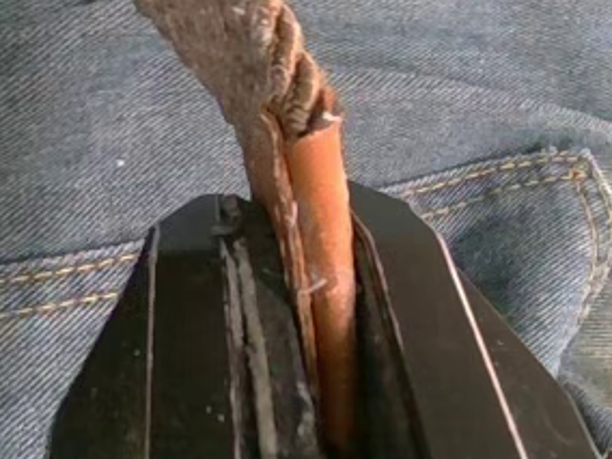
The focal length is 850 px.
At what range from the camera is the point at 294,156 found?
2.78 inches

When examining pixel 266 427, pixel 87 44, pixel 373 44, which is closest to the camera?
pixel 266 427

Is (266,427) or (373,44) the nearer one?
(266,427)

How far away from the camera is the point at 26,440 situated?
141 mm

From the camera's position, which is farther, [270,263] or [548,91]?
[548,91]

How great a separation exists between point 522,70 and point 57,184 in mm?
128

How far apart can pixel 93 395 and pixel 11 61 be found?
4.06 inches

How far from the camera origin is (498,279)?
8.07 inches

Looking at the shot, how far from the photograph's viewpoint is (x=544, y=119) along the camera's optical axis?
0.221m

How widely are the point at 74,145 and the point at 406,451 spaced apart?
0.110 meters

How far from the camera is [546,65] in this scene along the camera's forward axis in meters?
0.226

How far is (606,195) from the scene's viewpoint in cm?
22.2

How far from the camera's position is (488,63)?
21.7cm

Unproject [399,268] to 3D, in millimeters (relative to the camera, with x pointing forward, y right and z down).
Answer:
(73, 8, 3)

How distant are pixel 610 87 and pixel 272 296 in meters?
0.191

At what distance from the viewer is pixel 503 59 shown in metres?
0.220

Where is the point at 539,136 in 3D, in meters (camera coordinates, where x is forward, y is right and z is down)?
(0.220, 0.059, -0.024)

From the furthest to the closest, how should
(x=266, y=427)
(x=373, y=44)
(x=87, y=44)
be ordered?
(x=373, y=44) → (x=87, y=44) → (x=266, y=427)

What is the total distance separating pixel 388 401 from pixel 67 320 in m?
0.095

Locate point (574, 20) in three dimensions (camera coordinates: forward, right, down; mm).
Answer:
(234, 73, -58)

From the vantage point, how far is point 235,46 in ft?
0.245
